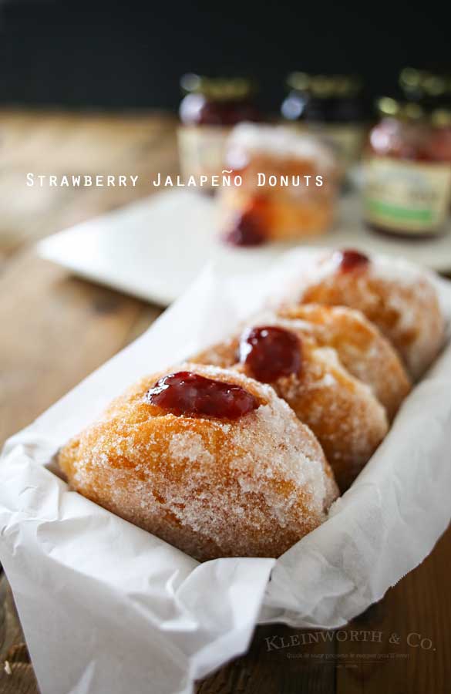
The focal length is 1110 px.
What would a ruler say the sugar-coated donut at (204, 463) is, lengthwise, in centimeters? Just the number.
9.9
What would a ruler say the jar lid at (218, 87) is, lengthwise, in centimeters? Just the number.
5.6
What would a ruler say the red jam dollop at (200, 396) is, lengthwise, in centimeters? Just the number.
4.2
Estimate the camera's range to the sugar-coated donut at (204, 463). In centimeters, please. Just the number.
40.4
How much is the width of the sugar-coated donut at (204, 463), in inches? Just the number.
2.7
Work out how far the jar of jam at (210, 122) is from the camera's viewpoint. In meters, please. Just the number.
0.801
